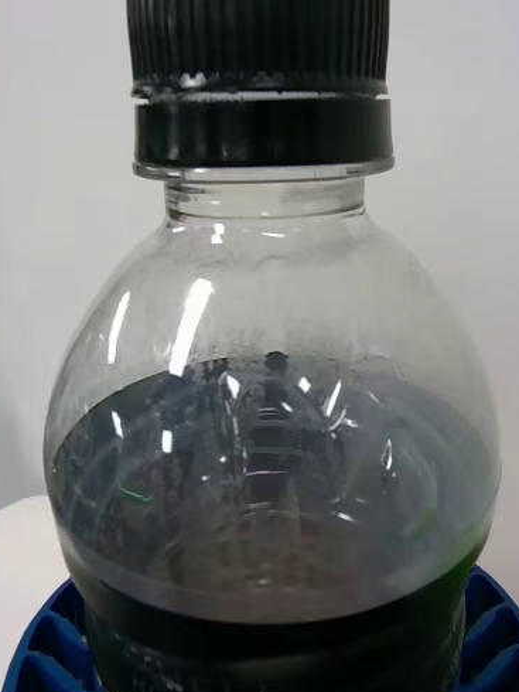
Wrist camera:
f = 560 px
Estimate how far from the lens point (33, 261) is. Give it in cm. 70.5 cm
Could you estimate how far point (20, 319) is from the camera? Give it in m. 0.799 m
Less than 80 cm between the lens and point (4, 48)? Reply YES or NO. YES
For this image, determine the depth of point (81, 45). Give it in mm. 490 mm
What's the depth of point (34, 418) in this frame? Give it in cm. 88.7 cm
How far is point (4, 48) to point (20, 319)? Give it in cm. 35.1 cm
